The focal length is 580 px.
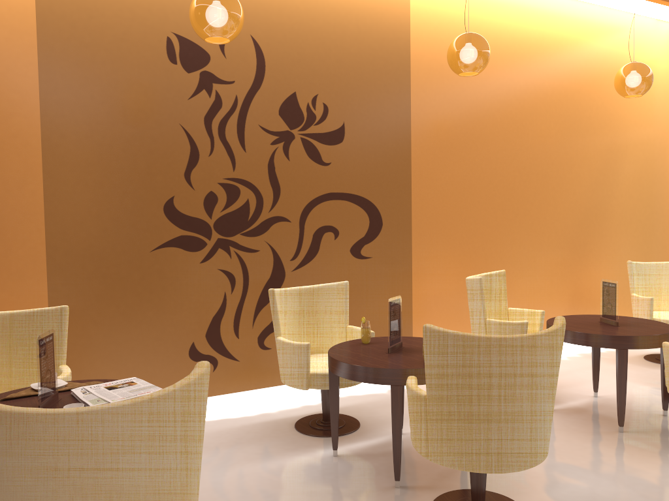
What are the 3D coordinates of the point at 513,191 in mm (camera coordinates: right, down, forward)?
(1868, -618, 6055)

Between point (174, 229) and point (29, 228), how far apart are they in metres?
0.99

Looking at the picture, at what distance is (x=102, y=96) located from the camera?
4152mm

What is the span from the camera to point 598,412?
440 cm

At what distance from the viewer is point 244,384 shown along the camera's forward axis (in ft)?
15.6

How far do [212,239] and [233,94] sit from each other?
116 centimetres

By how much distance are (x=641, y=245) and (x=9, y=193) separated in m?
6.76

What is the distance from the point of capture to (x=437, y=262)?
5630 millimetres

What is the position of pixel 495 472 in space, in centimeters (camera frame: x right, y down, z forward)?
(72, 100, 259)

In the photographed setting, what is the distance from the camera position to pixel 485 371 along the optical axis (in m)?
2.52

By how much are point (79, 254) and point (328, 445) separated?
2204mm

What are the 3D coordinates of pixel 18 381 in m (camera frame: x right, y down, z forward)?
(-1.87, 0.78, 3.42)

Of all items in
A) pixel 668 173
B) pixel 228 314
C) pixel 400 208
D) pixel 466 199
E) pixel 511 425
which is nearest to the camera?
pixel 511 425

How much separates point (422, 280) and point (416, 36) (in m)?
2.29

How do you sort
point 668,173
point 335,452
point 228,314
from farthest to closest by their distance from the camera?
point 668,173 → point 228,314 → point 335,452

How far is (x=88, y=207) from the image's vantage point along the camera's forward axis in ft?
13.6

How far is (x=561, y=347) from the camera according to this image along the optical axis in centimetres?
269

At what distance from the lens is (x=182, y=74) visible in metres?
4.41

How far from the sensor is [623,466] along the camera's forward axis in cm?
345

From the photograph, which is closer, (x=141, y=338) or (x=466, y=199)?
(x=141, y=338)

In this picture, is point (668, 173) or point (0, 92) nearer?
point (0, 92)

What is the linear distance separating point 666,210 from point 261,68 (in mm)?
5506
